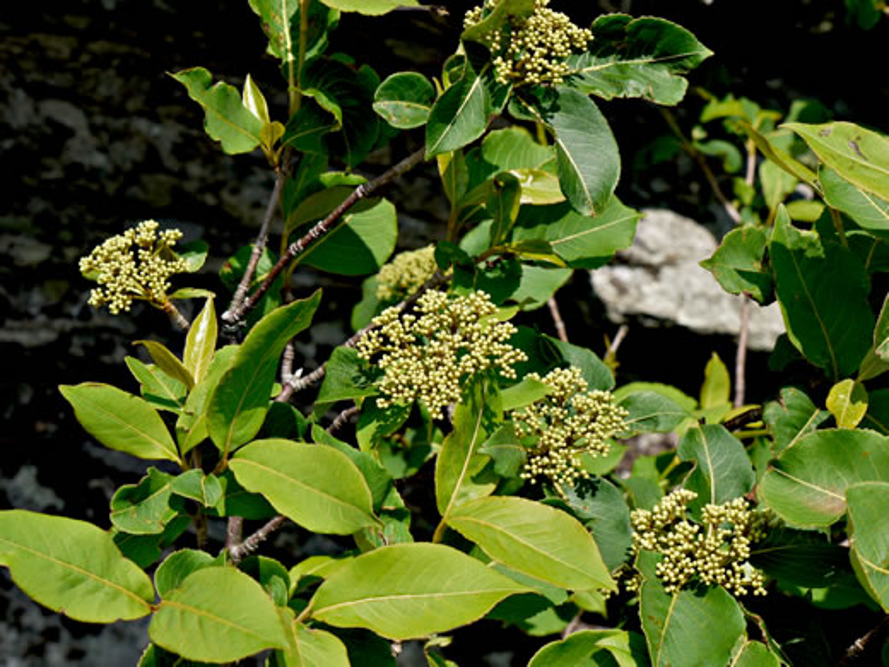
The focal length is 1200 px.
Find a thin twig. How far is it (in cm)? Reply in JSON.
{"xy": [318, 233], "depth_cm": 52.3}
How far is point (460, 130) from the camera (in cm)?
44.8
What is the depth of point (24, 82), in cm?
69.3
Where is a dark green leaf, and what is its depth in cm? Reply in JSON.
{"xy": [636, 59], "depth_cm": 46.7}
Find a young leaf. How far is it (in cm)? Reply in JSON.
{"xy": [411, 590], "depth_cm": 42.9}
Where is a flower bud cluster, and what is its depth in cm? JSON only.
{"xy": [438, 349], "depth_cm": 47.4}
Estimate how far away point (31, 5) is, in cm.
69.6
